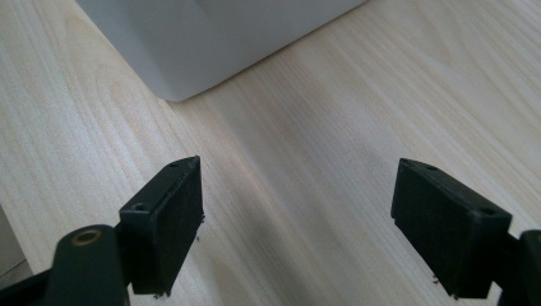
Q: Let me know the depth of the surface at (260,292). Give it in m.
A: 0.126 metres
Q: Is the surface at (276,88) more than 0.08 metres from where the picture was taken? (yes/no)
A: yes
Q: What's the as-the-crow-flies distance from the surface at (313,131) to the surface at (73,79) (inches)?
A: 5.3 inches
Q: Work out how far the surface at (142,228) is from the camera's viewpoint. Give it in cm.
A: 6.4 centimetres
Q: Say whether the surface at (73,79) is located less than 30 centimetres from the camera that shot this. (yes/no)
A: yes
